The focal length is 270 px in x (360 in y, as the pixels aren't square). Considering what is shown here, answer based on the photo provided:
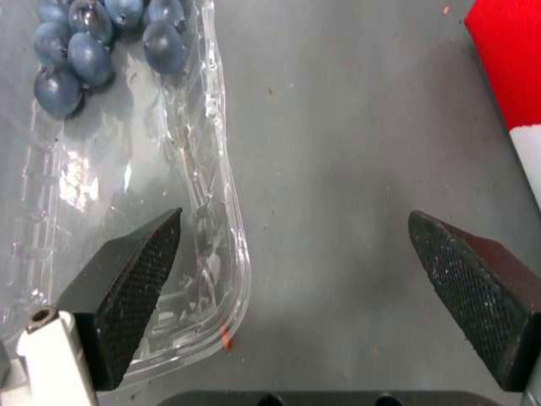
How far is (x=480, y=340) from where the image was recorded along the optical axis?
0.268 ft

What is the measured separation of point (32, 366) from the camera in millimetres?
58

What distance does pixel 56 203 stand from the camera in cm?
13.3

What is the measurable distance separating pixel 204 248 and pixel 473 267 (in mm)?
105

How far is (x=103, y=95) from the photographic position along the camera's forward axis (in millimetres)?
155

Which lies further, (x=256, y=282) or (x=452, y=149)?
(x=452, y=149)

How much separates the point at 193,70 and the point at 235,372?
12.6cm

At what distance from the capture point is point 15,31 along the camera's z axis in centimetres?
16.8

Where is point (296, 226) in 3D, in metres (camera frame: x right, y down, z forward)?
(0.012, 0.008, 0.137)

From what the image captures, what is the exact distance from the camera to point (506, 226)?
0.471 ft

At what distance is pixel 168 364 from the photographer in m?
0.113

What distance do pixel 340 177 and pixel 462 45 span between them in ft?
0.406

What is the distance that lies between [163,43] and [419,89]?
0.152 m

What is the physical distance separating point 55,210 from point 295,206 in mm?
117

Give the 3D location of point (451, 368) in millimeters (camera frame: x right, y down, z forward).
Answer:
(79, 54, 120)

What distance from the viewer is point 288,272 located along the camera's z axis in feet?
0.424

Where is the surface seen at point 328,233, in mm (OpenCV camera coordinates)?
(28, 11, 137)

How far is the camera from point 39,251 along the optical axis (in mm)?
125

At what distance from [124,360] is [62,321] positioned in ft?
0.067

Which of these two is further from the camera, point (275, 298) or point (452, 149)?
point (452, 149)
